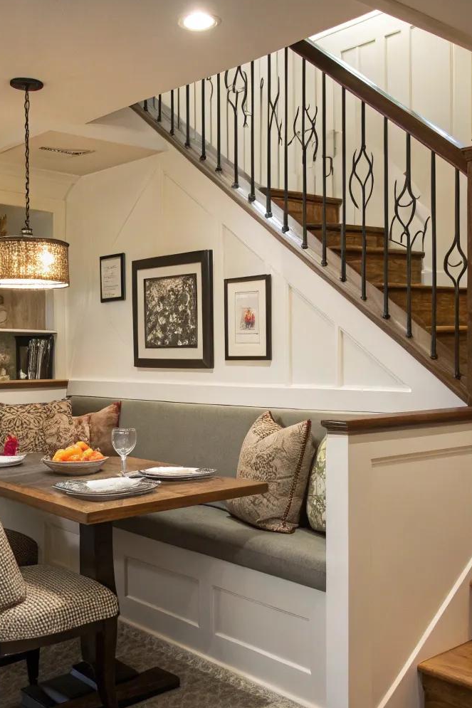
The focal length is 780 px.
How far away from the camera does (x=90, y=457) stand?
316cm

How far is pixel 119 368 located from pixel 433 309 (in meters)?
2.43

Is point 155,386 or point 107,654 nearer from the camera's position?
point 107,654

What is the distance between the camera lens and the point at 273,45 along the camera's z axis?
323cm

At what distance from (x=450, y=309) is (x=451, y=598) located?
76.3 inches

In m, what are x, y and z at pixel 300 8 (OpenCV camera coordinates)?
(0.23, -1.24, 2.86)

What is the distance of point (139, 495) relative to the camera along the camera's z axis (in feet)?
8.77

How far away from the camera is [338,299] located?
3.51 metres

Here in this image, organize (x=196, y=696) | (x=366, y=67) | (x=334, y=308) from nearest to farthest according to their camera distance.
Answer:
1. (x=196, y=696)
2. (x=334, y=308)
3. (x=366, y=67)

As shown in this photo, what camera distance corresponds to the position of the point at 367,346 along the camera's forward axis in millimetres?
3401

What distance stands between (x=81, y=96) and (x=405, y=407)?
2153mm

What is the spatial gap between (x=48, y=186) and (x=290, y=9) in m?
2.90

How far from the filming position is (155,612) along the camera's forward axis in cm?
357

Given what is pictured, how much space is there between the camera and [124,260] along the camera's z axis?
16.2 ft

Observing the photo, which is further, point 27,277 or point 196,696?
point 27,277

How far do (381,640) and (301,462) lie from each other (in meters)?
1.01

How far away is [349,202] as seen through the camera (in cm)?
507

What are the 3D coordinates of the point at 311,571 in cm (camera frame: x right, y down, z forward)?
(27, 78, 280)

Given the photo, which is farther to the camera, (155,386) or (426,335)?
(155,386)

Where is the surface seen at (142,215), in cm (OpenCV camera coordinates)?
(-58, -85, 479)

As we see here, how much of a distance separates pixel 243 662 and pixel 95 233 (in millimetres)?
3091

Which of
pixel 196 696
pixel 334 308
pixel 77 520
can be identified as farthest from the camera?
pixel 334 308

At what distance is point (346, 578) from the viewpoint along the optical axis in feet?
7.10
